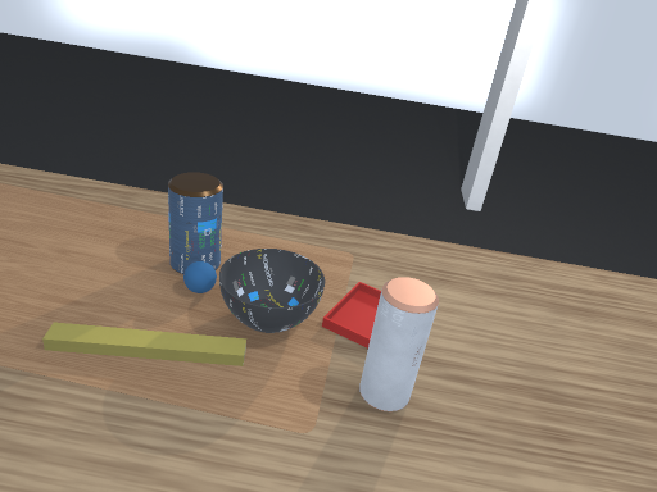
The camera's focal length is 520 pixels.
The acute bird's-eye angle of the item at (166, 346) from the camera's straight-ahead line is 84°.
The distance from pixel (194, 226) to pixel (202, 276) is 6.2 cm.
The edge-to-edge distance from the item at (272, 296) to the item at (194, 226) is 5.4 cm.
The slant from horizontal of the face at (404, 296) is 1°.
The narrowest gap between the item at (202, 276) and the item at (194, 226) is 0.7 cm.
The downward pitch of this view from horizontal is 30°.
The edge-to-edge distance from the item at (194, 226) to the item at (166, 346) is 12.4 cm.
